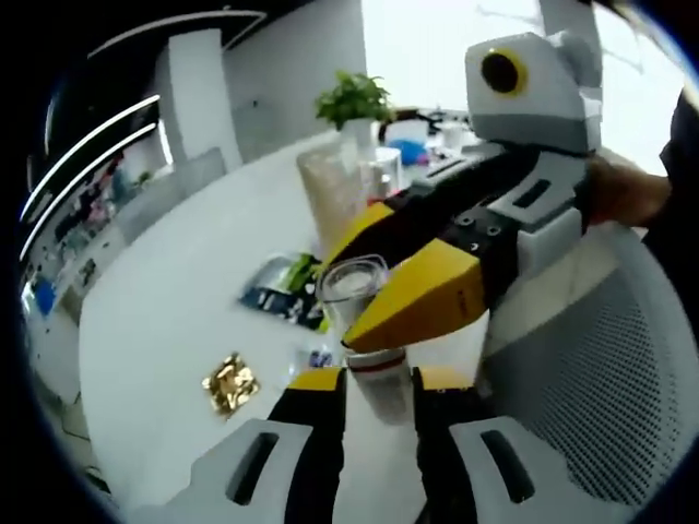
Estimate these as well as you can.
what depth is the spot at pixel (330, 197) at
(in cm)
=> 12.1 centimeters
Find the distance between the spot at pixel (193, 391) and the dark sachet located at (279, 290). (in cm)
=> 17.8 centimeters
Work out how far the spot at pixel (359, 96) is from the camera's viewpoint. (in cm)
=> 76.0 centimeters
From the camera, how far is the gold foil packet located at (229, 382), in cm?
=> 19.4 centimeters
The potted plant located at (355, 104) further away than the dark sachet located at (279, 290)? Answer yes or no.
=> yes
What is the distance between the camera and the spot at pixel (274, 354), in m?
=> 0.222 meters
